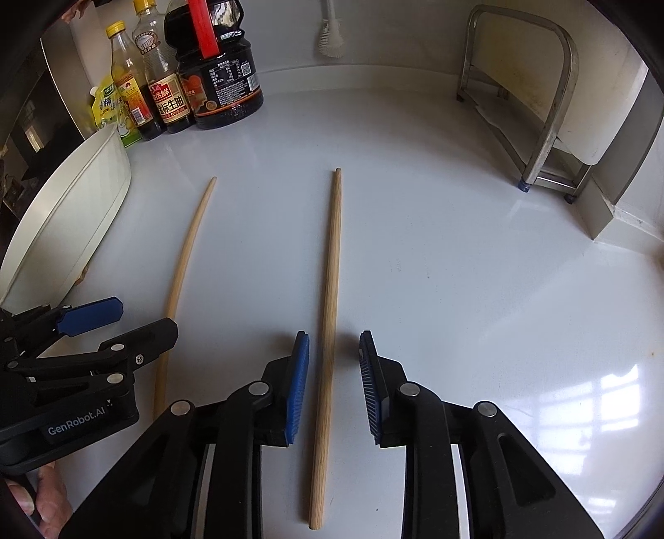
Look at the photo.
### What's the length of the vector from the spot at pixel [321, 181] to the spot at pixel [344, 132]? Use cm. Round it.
About 8 centimetres, straight-line.

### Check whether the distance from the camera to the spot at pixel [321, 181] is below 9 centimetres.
Nope

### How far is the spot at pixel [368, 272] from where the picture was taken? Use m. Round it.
Somewhere near 0.15 metres.

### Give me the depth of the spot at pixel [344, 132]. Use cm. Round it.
Maybe 22 centimetres.

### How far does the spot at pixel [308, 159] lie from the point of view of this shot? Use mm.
Looks like 205 millimetres.

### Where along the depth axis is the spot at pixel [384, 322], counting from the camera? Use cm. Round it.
About 13 centimetres.

